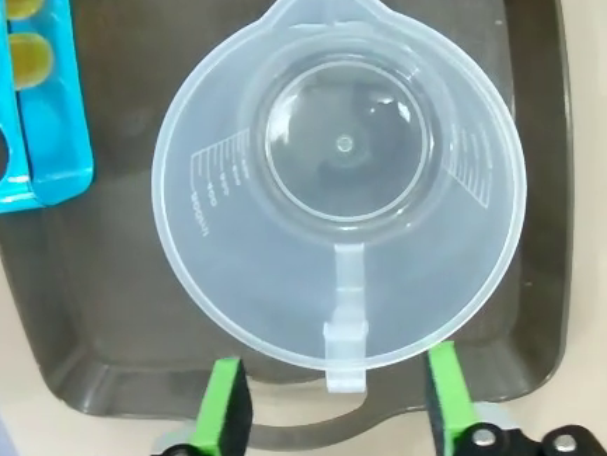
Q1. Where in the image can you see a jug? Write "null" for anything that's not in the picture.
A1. 341,167

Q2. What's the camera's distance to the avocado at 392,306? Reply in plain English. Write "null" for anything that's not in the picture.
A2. null

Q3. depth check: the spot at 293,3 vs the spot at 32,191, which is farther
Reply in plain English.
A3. In this photo, of the spot at 293,3 and the spot at 32,191, the more distant one is the spot at 32,191.

